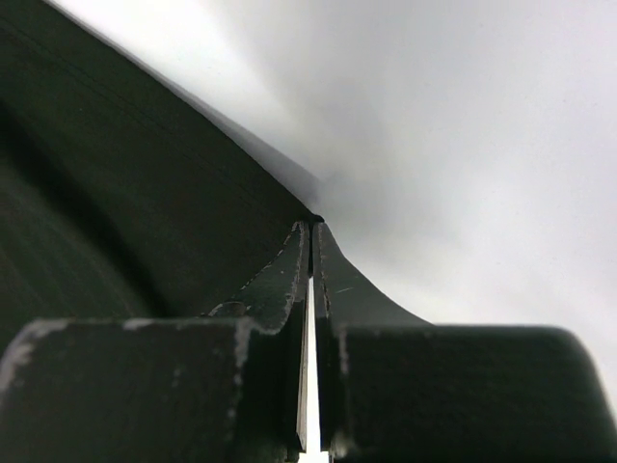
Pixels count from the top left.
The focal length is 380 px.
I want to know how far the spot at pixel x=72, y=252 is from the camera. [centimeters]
approx. 21.5 cm

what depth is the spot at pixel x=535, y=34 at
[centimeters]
approx. 11.8 cm

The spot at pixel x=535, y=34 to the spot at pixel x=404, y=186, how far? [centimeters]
approx. 6.6 cm

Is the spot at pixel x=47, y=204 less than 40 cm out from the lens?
yes

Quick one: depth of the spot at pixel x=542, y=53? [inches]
approx. 4.7 in

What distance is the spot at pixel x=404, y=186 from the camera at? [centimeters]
approx. 15.2 cm

